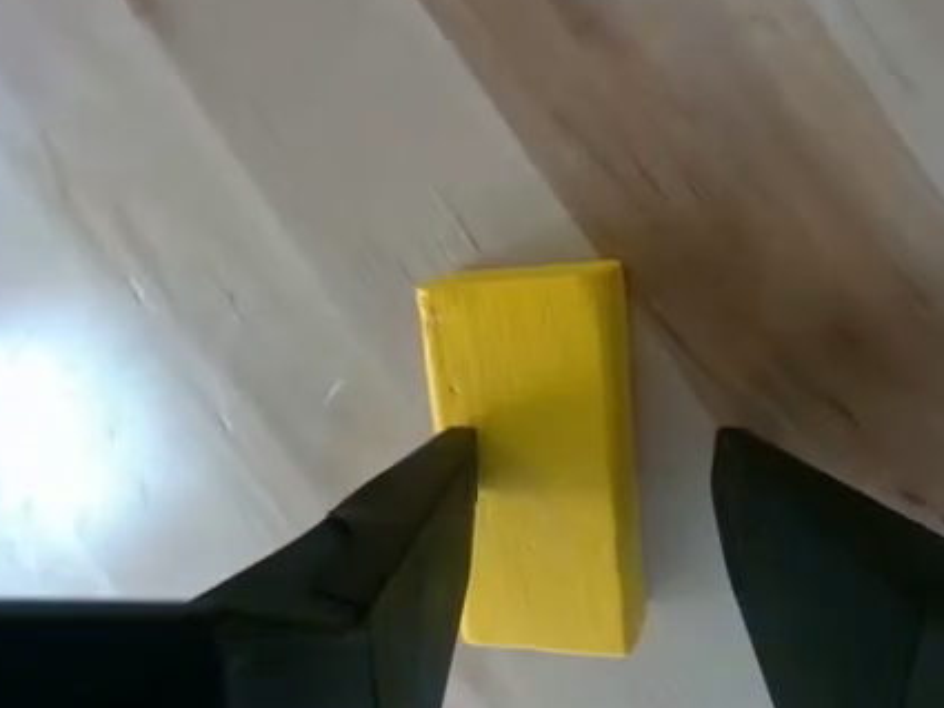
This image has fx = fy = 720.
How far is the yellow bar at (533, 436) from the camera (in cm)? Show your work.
Actual span ~ 6.1 cm
Edges: (519, 266), (551, 651)
Span in pixels = sqrt((551 - 519)**2 + (651 - 266)**2) = 386 px
Distance from the camera = focal length * actual span / span in pixels = 720 * 6.1 / 386 = 11.4 cm
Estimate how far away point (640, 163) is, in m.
0.110
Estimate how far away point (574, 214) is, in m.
0.115
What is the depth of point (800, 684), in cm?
8.1
